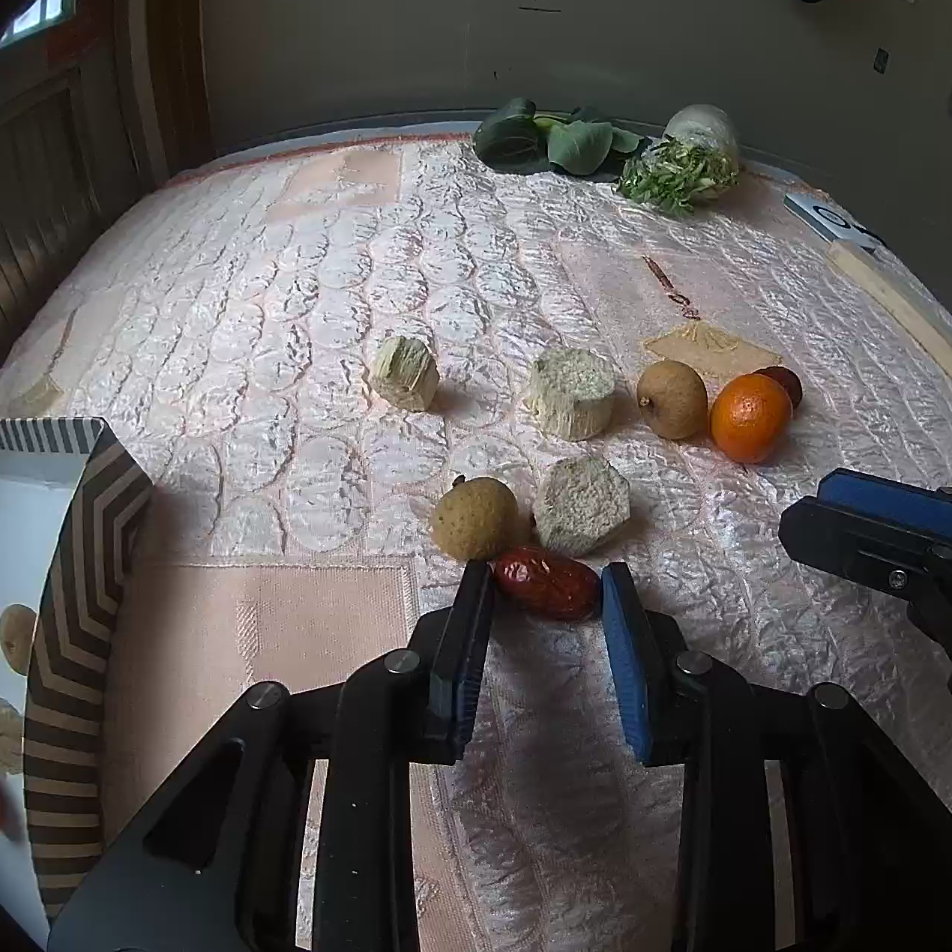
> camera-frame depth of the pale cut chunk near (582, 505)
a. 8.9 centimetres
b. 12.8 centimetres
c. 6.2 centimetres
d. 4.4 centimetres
b.
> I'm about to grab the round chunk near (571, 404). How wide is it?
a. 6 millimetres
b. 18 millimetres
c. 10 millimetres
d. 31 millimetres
d.
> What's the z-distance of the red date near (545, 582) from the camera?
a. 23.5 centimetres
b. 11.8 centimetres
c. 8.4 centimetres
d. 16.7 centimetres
b.
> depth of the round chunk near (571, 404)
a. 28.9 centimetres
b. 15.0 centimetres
b.
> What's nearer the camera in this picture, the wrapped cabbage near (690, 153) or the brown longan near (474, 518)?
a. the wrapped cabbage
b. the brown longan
b.
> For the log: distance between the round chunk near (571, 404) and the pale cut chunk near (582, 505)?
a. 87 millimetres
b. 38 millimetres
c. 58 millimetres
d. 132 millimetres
b.
